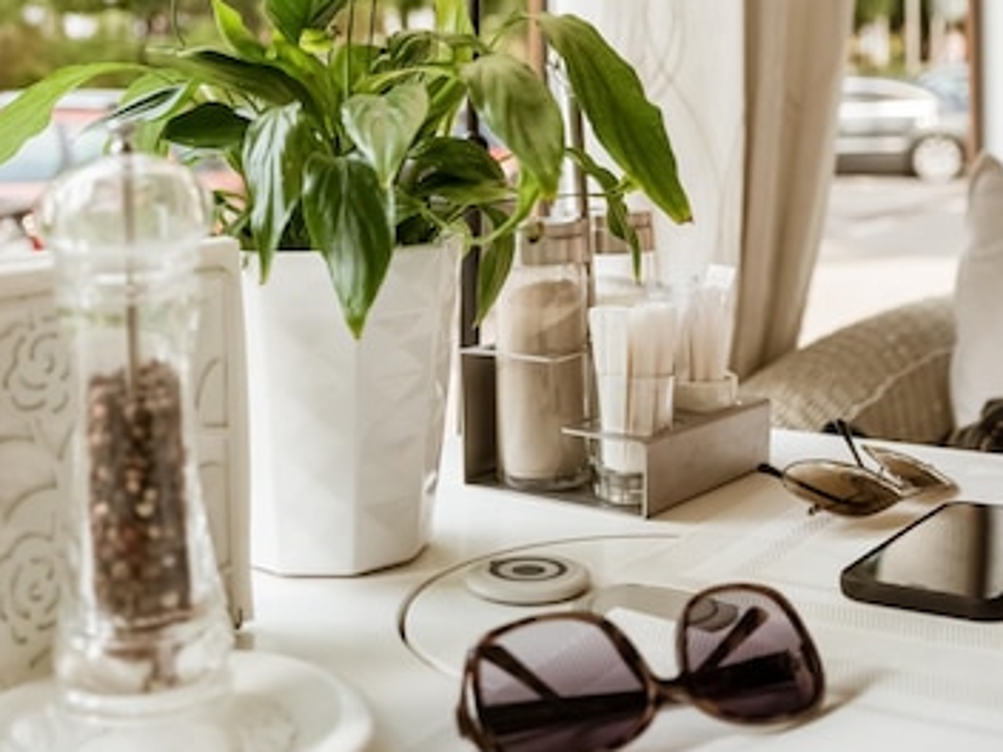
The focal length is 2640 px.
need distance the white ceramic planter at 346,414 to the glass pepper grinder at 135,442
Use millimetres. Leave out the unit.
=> 203
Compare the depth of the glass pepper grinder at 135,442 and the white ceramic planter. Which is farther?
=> white ceramic planter
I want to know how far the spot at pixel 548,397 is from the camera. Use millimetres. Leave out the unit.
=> 1181
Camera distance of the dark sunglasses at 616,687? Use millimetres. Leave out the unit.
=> 889
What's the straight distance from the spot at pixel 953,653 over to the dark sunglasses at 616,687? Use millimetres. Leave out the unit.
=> 159
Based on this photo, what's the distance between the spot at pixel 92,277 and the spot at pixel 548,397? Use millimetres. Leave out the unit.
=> 364
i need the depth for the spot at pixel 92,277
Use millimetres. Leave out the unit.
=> 867
